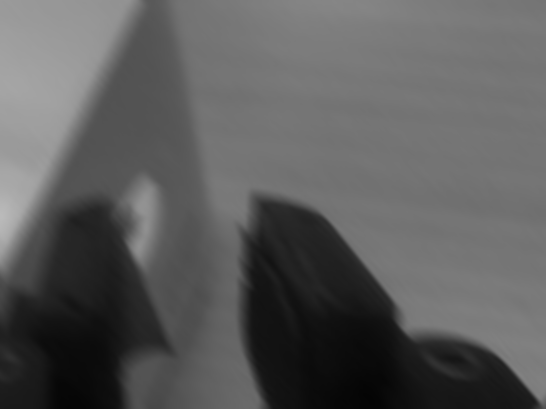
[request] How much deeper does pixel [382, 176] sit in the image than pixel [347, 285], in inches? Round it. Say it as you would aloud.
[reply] Seven inches.
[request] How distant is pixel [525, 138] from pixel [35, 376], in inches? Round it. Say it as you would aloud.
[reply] Nine inches.
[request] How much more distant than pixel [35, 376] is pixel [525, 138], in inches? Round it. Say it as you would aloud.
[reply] Eight inches.
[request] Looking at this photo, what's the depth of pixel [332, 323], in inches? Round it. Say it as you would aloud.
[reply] Three inches.
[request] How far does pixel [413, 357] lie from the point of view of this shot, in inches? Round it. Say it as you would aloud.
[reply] Three inches.
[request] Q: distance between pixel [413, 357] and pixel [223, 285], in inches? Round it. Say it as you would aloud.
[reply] Seven inches.
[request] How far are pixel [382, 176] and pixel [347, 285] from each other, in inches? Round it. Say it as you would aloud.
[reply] Seven inches.
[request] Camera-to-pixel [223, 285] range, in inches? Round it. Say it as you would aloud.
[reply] Ten inches.
